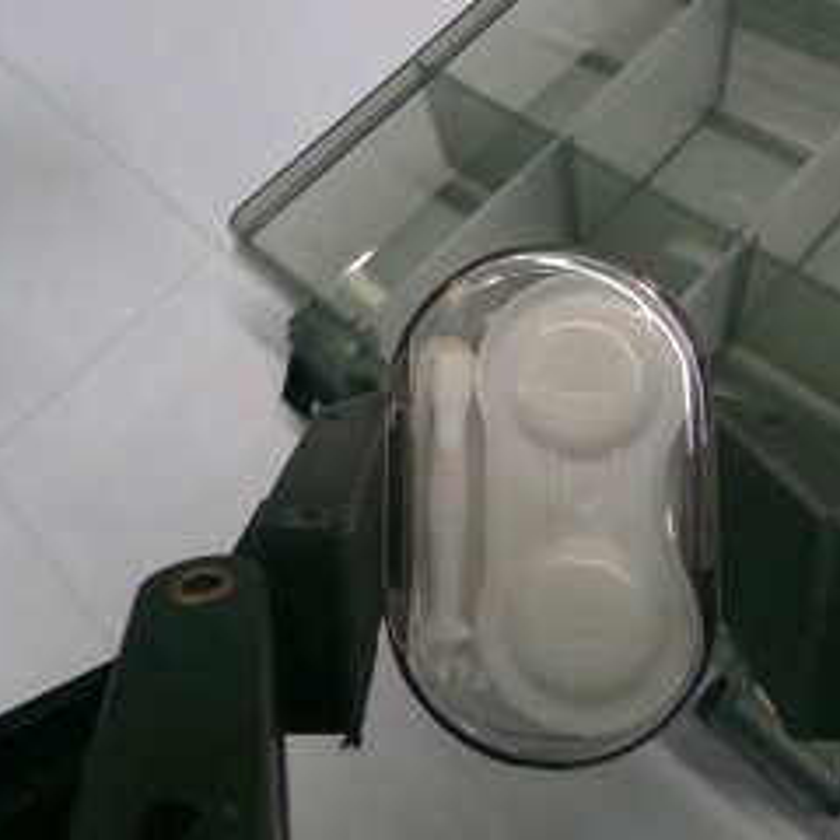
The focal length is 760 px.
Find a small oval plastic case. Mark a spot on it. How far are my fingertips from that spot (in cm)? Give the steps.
Where the fingertips would meet: at (534, 463), depth ≈ 11.2 cm
Small oval plastic case: at (551, 404), depth ≈ 8.1 cm
Ahead = object depth − fingertip depth = 8.1 − 11.2 = -3.1 cm
Right of the fingertips ≈ -0.1 cm
Down from the fingertips ≈ -0.8 cm
Distance = √(ahead² + right² + down²) = √((-3.1)² + (-0.1)² + (-0.8)²) = 3.2 cm
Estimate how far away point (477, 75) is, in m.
0.238
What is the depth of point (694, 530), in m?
0.082
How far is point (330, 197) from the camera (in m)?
0.192
